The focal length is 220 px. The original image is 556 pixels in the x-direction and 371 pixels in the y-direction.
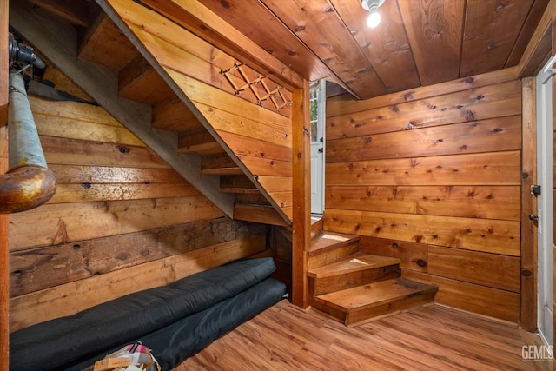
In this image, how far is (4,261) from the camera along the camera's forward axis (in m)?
0.59

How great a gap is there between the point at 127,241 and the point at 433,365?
2070 millimetres

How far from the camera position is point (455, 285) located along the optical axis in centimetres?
177

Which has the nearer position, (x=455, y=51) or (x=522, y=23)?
(x=522, y=23)

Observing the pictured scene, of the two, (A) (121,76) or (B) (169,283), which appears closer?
(A) (121,76)

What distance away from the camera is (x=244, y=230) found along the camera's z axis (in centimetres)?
244

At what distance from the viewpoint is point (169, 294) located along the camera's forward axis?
1.53m

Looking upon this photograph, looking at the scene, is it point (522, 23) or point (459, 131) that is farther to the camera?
point (459, 131)

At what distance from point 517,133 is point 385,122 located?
89cm

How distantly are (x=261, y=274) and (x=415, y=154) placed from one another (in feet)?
5.71

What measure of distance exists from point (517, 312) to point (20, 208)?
8.56 ft

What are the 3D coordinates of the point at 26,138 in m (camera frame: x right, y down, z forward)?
(-0.53, -0.10, 0.46)

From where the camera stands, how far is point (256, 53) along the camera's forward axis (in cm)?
128

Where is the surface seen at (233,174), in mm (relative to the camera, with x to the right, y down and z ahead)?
(-382, -96, 1865)

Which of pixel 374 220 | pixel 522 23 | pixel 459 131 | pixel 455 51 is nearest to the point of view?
pixel 522 23

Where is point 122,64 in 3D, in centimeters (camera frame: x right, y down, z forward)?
(-89, -69, 125)

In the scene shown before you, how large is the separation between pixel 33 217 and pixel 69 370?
2.65 ft

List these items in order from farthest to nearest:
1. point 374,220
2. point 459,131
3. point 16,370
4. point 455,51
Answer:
point 374,220 > point 459,131 > point 455,51 > point 16,370

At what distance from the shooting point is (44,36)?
43.2 inches

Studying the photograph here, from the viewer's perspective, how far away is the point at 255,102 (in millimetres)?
1389

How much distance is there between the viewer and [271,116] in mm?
1526

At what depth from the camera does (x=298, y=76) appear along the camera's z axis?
1631 mm

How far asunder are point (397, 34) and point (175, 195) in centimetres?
188
